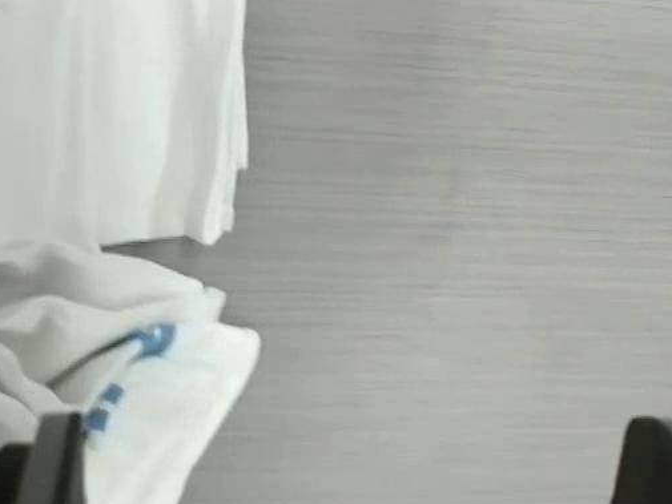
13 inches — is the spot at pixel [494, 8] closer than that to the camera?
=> no
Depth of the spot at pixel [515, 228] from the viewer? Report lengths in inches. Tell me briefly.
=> Close to 18.7 inches.
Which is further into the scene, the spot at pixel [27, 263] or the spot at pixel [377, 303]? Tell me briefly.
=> The farther one is the spot at pixel [377, 303].
